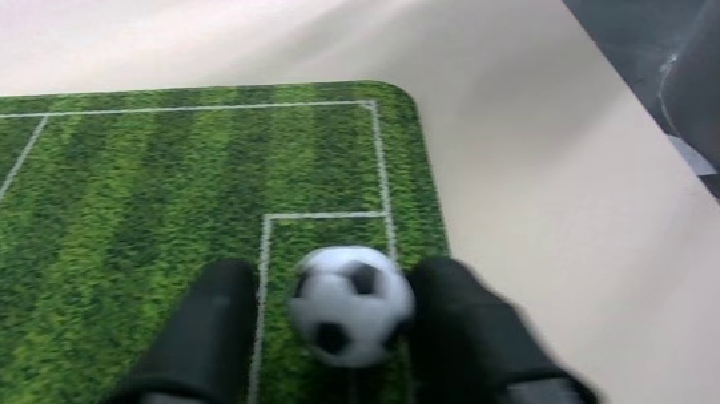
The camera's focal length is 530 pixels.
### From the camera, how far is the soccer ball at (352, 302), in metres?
Depth: 0.097 m.

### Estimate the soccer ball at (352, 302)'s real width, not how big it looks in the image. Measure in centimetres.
Something like 2.4 cm.

